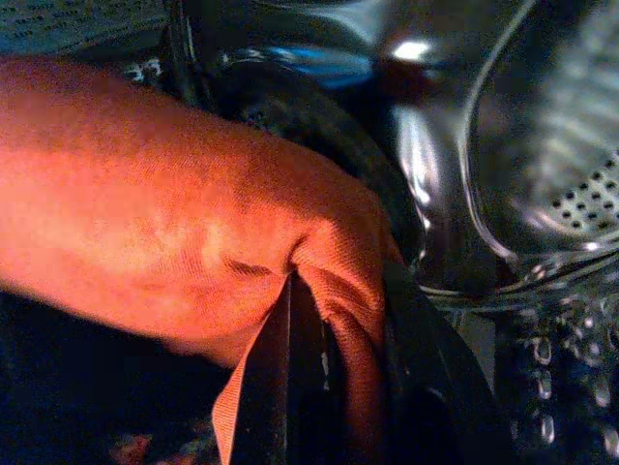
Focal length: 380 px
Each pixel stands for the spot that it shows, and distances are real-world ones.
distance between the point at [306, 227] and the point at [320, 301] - 2 cm
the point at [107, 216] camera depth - 11 cm
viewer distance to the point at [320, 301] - 8 cm
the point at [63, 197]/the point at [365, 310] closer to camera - the point at [365, 310]
